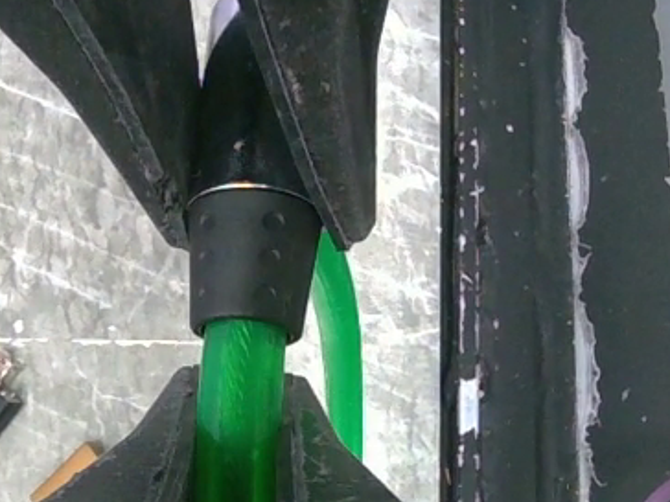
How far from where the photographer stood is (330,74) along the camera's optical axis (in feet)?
0.318

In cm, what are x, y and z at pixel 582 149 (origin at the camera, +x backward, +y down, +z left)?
(-46.5, -5.7, -14.0)

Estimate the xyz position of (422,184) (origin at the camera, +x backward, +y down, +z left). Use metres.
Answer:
(-0.475, -0.038, -0.050)

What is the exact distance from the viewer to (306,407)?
119 mm

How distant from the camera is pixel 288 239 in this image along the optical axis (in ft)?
0.379

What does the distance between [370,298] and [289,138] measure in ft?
1.166

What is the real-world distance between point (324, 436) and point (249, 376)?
0.044 ft

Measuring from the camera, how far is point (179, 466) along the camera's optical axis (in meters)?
0.094

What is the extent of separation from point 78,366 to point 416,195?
0.738 feet

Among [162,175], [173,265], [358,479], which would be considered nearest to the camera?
[358,479]

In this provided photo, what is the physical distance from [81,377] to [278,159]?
0.383 m

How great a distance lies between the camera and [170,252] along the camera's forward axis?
1.572ft

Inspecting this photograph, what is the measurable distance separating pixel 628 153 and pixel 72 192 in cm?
33.5

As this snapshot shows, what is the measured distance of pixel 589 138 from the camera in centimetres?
46.8

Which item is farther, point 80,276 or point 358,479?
point 80,276

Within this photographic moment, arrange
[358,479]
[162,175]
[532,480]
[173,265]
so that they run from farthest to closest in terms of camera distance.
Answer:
[173,265]
[532,480]
[162,175]
[358,479]

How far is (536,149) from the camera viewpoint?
472 millimetres

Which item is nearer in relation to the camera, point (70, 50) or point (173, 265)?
point (70, 50)

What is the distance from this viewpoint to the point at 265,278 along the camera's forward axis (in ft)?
0.370

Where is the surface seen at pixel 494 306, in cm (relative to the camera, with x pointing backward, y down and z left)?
(-44.7, 3.1, -8.7)

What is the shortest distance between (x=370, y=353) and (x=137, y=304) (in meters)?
0.144

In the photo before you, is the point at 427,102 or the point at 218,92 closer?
the point at 218,92

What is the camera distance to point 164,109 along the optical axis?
10.8cm
